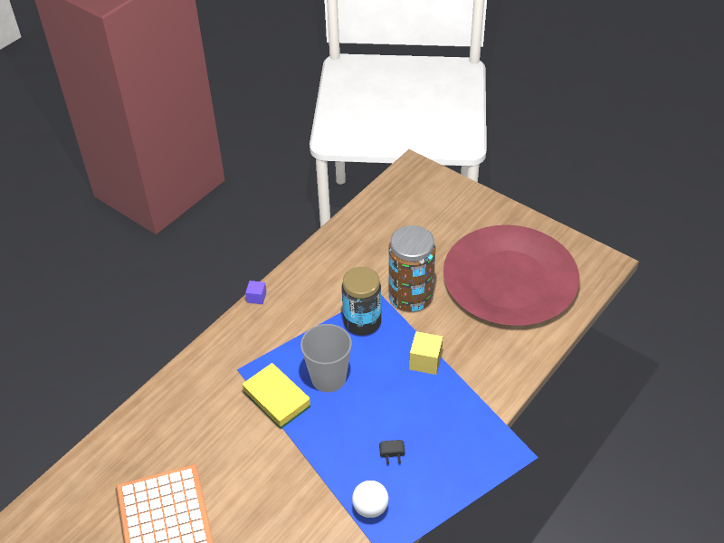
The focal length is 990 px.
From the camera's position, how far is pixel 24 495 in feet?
5.219

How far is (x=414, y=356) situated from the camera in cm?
170.8

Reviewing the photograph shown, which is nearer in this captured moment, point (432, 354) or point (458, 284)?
point (432, 354)

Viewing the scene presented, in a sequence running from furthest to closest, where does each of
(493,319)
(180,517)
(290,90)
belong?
(290,90)
(493,319)
(180,517)

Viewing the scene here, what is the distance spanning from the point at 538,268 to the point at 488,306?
0.143 metres

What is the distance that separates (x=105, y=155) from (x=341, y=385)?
1.389 m

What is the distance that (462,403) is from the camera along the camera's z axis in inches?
66.59

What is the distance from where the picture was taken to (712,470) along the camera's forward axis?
7.704 ft

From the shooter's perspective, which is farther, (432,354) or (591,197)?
(591,197)

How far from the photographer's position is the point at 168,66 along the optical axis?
2622 millimetres

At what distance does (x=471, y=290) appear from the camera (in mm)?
1857

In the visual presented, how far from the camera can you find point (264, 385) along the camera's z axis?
1.692 meters

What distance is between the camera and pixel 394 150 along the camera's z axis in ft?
8.019

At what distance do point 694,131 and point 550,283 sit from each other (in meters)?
1.563

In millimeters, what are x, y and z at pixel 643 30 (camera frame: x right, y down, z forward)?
(1011, -865, 3555)

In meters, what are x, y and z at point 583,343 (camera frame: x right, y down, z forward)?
(0.583, 0.189, 2.610)

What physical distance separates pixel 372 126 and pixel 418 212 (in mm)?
565
